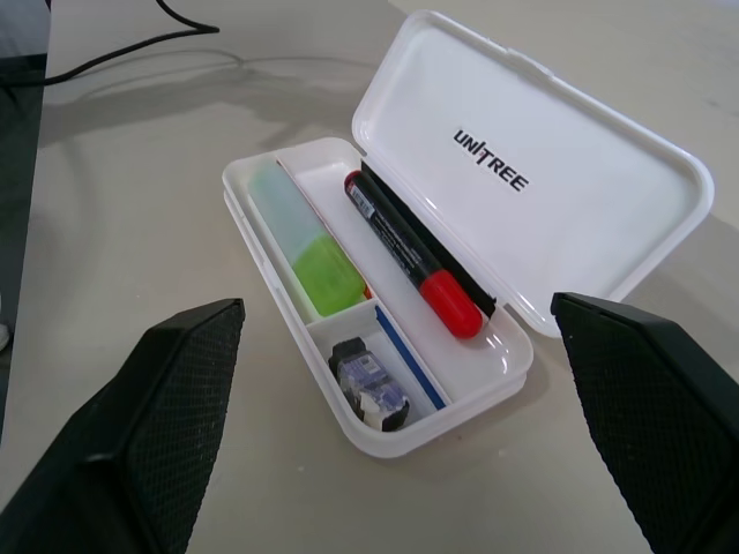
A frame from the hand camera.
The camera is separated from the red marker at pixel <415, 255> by 24cm.
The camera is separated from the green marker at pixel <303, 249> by 26cm.
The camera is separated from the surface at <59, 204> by 30cm.
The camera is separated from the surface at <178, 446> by 7cm.
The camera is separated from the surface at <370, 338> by 22cm.
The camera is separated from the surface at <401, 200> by 27cm.
